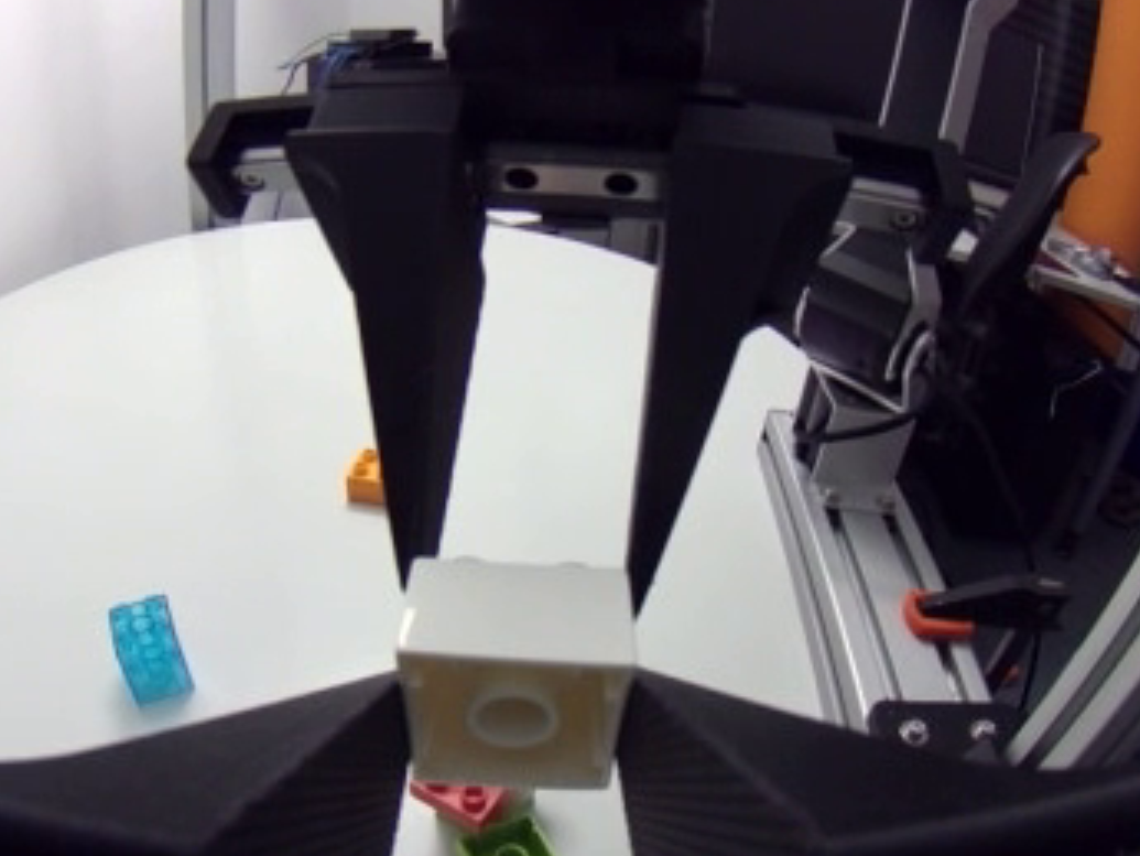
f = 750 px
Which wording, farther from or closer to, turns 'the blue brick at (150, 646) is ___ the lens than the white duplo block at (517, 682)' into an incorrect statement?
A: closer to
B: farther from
A
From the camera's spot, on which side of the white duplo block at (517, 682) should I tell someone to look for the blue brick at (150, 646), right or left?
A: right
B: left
B
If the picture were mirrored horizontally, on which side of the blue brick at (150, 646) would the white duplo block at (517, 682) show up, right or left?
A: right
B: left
B
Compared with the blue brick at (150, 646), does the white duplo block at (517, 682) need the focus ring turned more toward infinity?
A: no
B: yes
A
